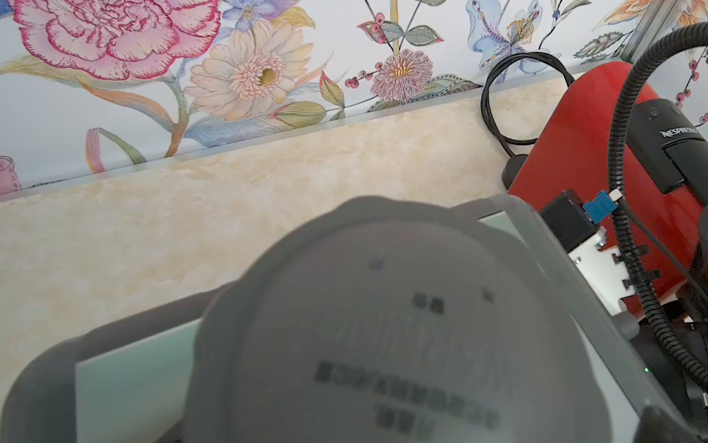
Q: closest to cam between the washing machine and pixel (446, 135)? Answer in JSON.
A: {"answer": null}
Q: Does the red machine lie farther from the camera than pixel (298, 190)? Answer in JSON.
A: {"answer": false}
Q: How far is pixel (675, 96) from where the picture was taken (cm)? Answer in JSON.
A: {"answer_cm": 66}
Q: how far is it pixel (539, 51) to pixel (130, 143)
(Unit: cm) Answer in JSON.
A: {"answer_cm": 56}
